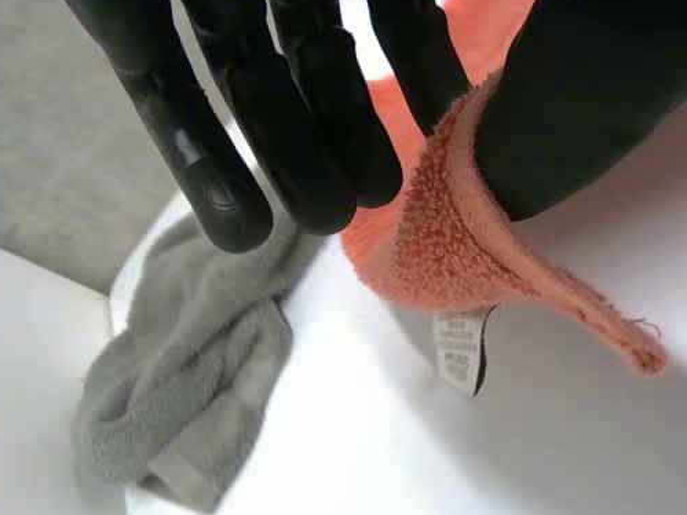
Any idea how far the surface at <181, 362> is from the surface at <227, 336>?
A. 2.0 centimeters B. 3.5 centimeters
B
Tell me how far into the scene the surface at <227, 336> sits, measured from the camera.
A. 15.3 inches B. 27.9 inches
A
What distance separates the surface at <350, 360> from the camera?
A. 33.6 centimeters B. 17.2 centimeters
A
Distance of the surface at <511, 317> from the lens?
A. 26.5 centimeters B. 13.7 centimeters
A
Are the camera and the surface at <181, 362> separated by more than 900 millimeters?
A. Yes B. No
B
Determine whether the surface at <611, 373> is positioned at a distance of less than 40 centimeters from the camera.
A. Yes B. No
A
